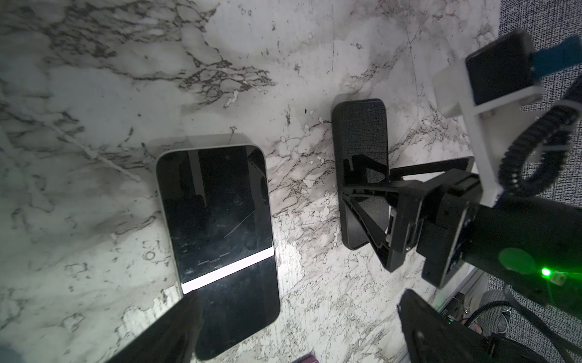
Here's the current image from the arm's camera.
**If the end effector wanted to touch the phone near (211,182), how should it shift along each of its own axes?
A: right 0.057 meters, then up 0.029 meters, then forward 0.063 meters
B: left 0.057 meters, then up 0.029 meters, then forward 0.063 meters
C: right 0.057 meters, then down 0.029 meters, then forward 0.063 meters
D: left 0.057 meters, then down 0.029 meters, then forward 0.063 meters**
B

